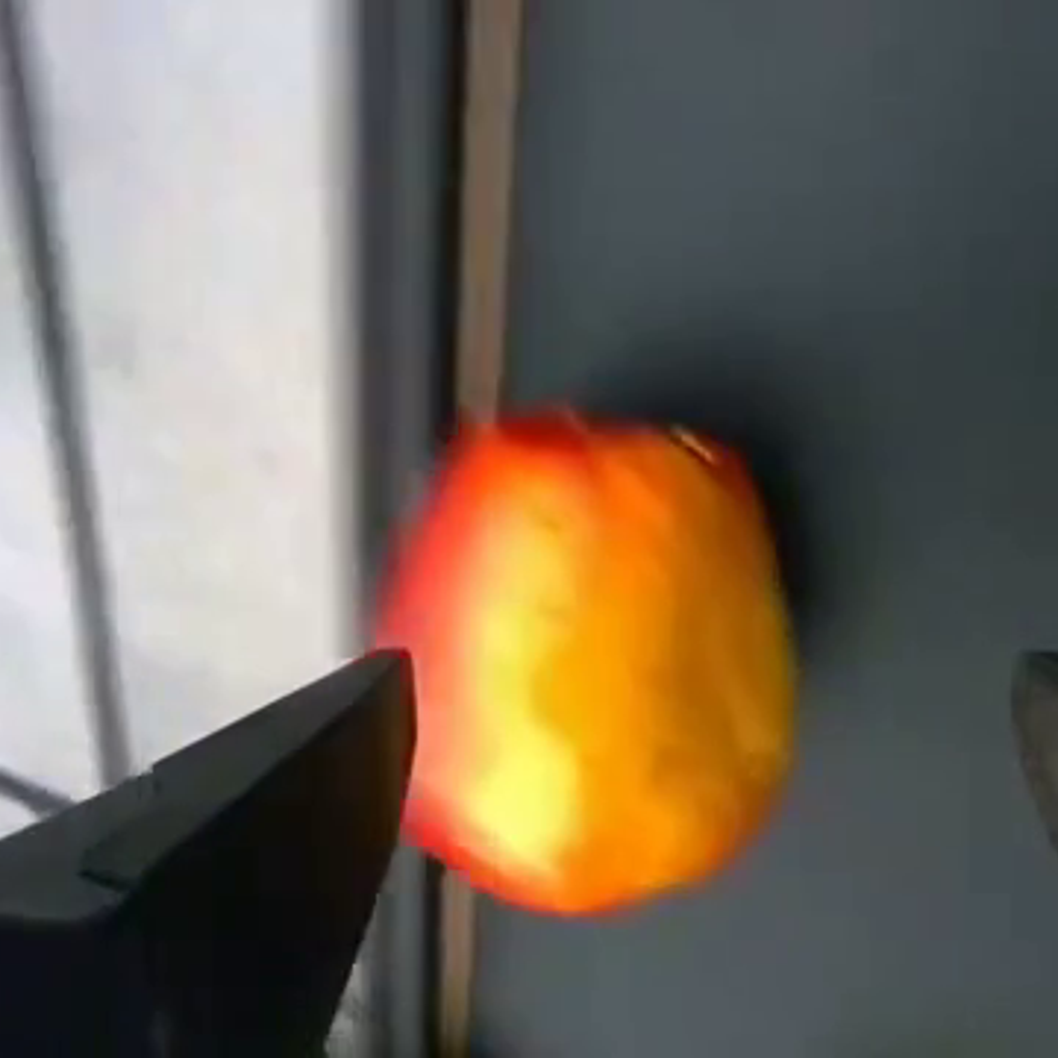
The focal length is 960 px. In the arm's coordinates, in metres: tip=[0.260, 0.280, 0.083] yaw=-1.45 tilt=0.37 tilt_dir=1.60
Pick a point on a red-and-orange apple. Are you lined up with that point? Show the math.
Red-and-orange apple: pixel (589, 662)
Going straight down, the gripper lands at: (853, 512)
Offset right in the image ≈ -0.026 m
Offset up in the image ≈ -0.007 m
Image right, in the arm's axes = (cos(yaw), sin(yaw)) = (cos(-1.45), sin(-1.45)) = (0.121, -0.993)
Image up, in the arm's axes = (-sin(yaw), cos(yaw)) = (0.993, 0.121)
Move = offset right · image right + offset up · image up = -0.026 · (0.121, -0.993) + (-0.007) · (0.993, 0.121) = (-0.010, 0.025) m
Target = tip + move = (0.260, 0.280) + (-0.010, 0.025) = (0.250, 0.305) m
Length of the move = √((-0.010)² + 0.025²) = 0.027 m
Lined up (within 0.02 m)? 0.027 ≥ 0.02, so no
